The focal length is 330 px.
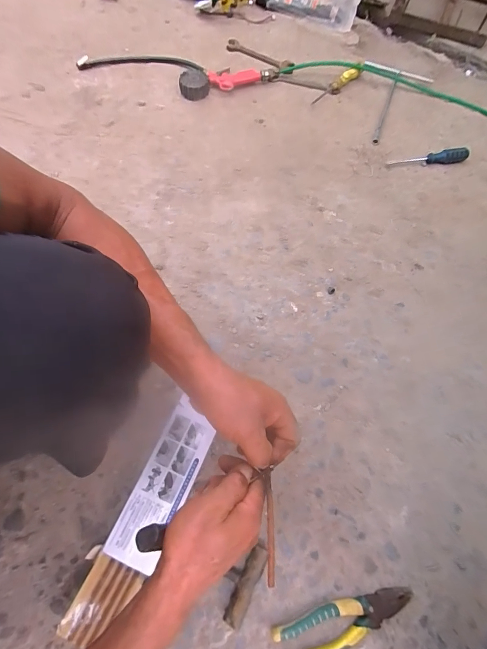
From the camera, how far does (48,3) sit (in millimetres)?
1042

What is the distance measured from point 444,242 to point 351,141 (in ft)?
1.11

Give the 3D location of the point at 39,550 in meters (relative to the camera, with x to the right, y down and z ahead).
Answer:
(-0.290, 0.321, 0.470)

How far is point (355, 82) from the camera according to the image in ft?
2.88

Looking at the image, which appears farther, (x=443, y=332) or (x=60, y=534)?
(x=443, y=332)

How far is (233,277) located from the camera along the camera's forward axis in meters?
0.65

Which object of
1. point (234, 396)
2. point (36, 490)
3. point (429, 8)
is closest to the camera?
point (234, 396)

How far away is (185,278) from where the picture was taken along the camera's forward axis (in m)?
0.65

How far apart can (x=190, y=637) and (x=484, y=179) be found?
3.452 feet

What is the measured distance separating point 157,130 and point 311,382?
2.281 feet

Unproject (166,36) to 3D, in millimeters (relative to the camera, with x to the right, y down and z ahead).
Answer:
(-224, -843, 966)

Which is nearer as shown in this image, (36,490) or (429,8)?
(36,490)

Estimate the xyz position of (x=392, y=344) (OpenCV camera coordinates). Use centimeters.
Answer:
(27.1, 3.6, 60.1)

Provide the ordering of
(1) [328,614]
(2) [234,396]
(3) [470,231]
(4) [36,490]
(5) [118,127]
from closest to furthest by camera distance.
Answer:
(2) [234,396] < (1) [328,614] < (4) [36,490] < (3) [470,231] < (5) [118,127]

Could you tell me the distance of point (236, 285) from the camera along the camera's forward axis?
0.64 m

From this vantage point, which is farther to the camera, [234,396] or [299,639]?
[299,639]

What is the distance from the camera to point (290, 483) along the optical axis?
19.88 inches

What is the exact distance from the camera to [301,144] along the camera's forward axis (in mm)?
805

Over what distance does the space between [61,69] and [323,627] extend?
4.317ft

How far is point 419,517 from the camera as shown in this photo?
50.4 centimetres

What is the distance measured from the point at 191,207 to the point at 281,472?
549 millimetres

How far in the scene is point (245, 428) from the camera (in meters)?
0.30

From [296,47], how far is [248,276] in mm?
790
